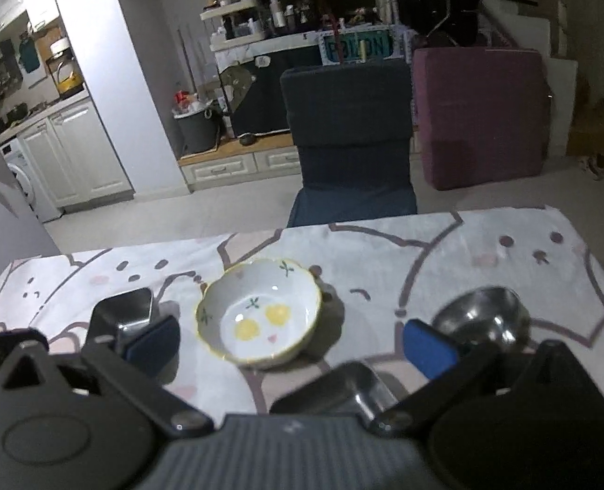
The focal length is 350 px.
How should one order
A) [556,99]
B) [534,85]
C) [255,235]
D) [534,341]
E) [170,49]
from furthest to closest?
[170,49]
[556,99]
[534,85]
[255,235]
[534,341]

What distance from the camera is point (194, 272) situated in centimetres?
50.4

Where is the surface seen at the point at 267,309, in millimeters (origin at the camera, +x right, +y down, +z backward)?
(-42, 81, -427)

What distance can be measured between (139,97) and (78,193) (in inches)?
42.96

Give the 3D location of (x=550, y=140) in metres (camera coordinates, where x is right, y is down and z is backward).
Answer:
(1.618, -0.669, -1.758)

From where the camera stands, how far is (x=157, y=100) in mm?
1878

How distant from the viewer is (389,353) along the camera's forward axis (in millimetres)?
353

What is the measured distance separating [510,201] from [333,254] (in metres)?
1.568

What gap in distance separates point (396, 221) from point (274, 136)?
170.3cm

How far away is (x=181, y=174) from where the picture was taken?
2.180 m

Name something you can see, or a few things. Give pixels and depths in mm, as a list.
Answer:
- pink-patterned tablecloth (479, 246): 435 mm
- white yellow-rimmed floral bowl (260, 314): 424 mm
- round steel bowl (483, 314): 340 mm

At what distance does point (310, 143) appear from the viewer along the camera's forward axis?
3.541 ft

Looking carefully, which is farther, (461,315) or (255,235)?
(255,235)

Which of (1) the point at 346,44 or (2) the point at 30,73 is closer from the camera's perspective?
(1) the point at 346,44

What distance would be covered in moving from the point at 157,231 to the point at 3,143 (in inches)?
70.72

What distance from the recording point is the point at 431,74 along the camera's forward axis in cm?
139.6

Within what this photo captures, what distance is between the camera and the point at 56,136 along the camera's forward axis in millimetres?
1996

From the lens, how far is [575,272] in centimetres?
35.8
